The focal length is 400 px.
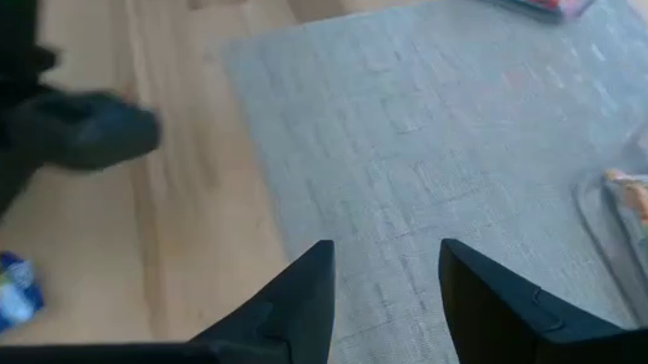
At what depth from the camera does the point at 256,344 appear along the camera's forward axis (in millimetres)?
57

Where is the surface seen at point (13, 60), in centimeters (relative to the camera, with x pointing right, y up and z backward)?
(-14.0, 5.5, -19.0)

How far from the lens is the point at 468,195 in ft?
0.842

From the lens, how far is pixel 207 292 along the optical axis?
224 mm

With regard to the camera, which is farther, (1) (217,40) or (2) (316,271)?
(1) (217,40)

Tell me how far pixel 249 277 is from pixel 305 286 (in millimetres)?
159

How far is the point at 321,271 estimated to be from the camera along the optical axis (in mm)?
85

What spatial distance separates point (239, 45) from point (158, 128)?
123 mm

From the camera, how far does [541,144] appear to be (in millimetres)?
277

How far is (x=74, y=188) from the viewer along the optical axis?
24.7 cm

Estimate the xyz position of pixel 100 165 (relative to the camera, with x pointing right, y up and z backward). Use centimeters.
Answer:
(-9.3, 0.7, -17.4)

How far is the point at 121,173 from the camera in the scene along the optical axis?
0.253m

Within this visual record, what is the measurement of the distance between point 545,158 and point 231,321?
0.886 feet

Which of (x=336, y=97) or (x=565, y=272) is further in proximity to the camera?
(x=336, y=97)

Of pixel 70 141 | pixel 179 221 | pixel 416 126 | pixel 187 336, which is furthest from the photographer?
pixel 416 126

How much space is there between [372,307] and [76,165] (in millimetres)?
159

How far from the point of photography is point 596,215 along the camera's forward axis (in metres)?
0.253

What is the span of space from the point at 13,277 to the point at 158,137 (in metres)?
0.102

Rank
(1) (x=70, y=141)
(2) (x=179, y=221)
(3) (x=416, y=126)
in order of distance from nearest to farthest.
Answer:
(1) (x=70, y=141) → (2) (x=179, y=221) → (3) (x=416, y=126)

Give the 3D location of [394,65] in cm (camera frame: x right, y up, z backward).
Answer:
(5.4, 8.8, -30.2)

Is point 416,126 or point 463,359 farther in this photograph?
point 416,126

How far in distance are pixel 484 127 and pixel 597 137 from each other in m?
0.087

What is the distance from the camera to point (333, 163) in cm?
26.2
